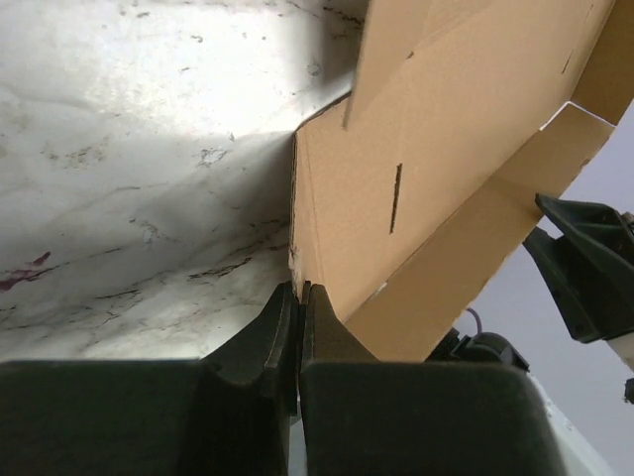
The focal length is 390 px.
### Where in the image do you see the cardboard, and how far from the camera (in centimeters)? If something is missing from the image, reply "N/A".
<396, 198>, 22.2 cm

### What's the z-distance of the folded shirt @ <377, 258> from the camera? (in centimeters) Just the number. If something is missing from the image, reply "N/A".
N/A

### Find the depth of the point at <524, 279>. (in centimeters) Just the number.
72.3

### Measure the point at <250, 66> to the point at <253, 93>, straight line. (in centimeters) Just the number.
0.8

